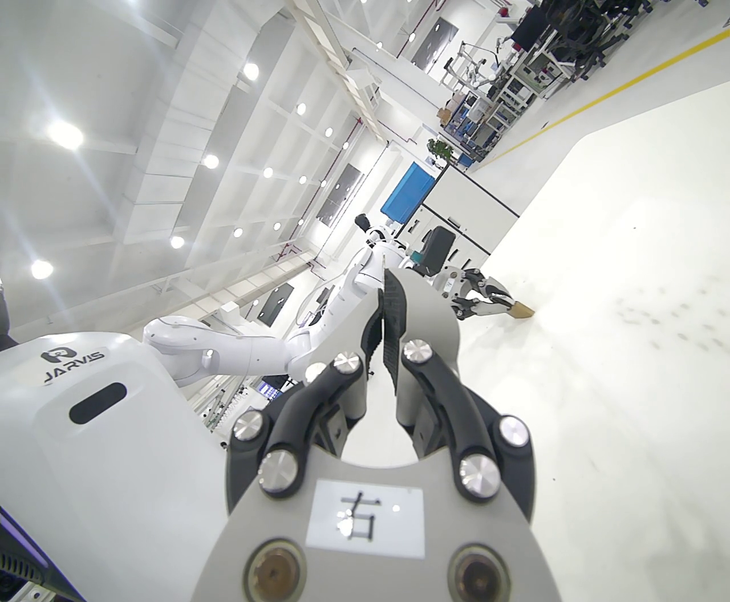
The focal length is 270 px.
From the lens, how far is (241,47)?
2834 mm

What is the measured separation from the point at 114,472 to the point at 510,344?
524 mm

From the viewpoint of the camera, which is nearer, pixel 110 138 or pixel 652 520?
pixel 652 520

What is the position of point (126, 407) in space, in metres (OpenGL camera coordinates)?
(-0.313, -0.152, -0.323)

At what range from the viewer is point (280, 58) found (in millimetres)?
3503

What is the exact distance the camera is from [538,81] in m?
4.145

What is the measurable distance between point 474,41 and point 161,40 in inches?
221.17

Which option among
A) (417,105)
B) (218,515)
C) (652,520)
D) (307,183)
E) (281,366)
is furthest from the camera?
(307,183)

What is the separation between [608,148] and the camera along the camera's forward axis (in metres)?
0.458

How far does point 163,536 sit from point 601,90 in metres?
4.024

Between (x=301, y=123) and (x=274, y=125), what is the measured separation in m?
0.635

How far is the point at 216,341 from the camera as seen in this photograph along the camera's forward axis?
0.543 m

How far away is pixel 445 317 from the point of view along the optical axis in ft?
0.334

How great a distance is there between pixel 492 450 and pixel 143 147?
393.7cm

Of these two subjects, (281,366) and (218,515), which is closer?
(218,515)

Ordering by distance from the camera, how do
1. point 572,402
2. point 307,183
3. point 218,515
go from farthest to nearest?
1. point 307,183
2. point 218,515
3. point 572,402

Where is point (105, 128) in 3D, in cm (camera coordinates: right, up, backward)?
(-252.9, 149.6, -234.8)

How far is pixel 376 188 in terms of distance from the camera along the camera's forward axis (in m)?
5.928

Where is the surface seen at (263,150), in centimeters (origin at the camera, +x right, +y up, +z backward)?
(-173.4, 216.7, -426.6)

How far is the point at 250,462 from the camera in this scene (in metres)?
0.063

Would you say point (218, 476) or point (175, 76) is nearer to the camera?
point (218, 476)

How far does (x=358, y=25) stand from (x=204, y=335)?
578.8 centimetres

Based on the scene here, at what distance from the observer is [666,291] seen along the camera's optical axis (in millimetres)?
231
